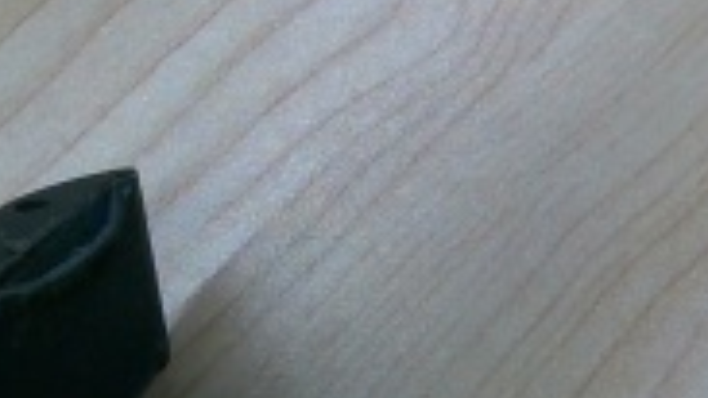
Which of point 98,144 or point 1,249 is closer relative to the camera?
point 1,249

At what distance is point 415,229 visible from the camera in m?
0.101

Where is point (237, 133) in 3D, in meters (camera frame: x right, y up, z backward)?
(-0.014, 0.008, -0.109)

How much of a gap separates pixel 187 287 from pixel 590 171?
5.0 centimetres

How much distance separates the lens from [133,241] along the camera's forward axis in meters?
0.085

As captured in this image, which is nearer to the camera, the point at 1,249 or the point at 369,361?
the point at 1,249

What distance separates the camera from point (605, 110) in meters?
0.103

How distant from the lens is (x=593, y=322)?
92mm

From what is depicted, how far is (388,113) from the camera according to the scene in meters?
0.107

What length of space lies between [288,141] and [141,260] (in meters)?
0.029

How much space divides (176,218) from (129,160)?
0.034 feet

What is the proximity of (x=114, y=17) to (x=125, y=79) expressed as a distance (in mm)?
10

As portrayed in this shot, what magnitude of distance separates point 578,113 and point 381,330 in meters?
0.037

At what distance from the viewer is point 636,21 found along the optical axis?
4.22 inches

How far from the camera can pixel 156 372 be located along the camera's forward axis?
99 mm

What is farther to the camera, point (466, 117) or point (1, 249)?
point (466, 117)

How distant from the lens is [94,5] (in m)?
0.121

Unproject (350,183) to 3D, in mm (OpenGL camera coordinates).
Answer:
(0, 2, -104)

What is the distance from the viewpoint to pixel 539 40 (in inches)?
4.26

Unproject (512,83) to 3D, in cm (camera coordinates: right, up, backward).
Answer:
(2.1, 1.5, -10.6)

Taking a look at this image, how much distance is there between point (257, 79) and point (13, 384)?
54 millimetres
